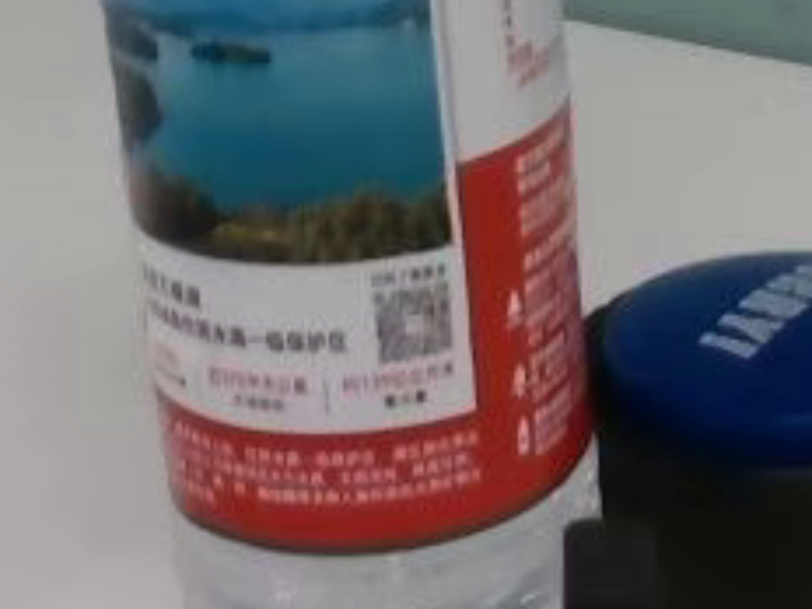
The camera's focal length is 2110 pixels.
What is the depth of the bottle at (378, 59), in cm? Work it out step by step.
Real size ≈ 5.8 cm
Endpoints: (112, 75), (563, 49)
Size in pixels = √((563 - 112)² + (75 - 49)²) = 452 px
Distance from the camera = focal length · real size / size in pixels = 2110 · 5.8 / 452 = 27.1 cm
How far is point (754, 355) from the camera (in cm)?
33.5
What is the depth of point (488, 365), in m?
0.282
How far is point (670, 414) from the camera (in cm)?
32.5
